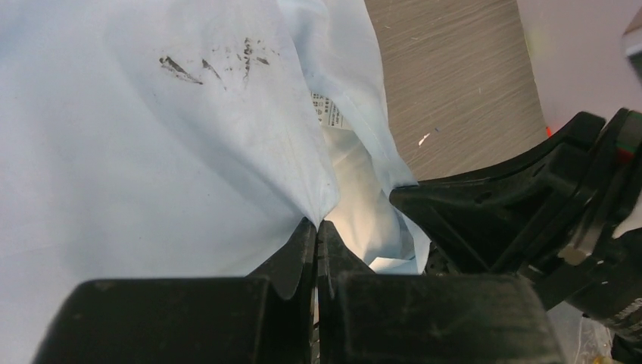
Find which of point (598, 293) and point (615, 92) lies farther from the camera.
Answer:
point (615, 92)
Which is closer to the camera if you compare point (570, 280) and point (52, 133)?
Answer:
point (570, 280)
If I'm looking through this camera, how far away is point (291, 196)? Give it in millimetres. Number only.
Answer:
149
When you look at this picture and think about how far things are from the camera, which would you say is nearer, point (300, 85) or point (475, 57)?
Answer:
point (300, 85)
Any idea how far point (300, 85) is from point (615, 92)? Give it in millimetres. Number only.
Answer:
622
